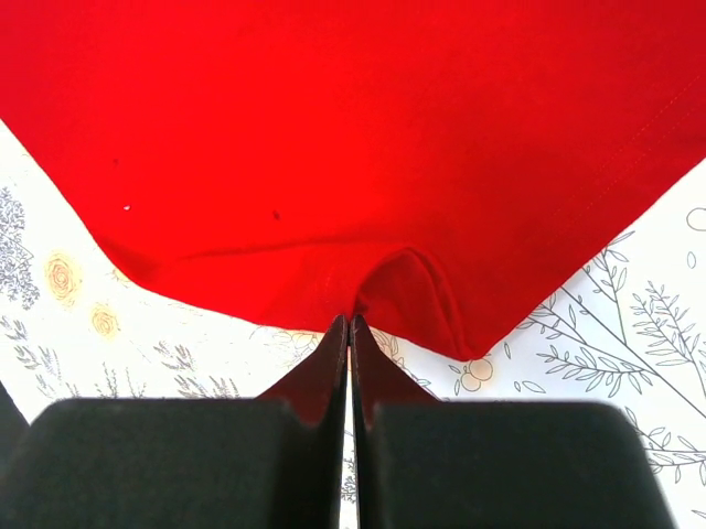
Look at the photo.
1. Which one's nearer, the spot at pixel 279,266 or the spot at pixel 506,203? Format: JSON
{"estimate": "spot at pixel 506,203"}
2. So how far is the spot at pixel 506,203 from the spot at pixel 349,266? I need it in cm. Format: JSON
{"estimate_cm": 7.4}
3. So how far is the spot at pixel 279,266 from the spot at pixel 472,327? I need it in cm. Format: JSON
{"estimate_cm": 9.7}
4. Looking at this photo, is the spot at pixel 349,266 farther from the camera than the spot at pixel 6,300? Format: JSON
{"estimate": false}
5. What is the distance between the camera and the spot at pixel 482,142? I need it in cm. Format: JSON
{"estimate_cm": 17.3}
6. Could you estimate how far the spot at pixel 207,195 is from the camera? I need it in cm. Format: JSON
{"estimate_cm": 22.2}
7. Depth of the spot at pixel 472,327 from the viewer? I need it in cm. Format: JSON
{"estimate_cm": 18.5}
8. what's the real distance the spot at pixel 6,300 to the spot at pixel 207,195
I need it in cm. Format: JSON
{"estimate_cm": 19.1}
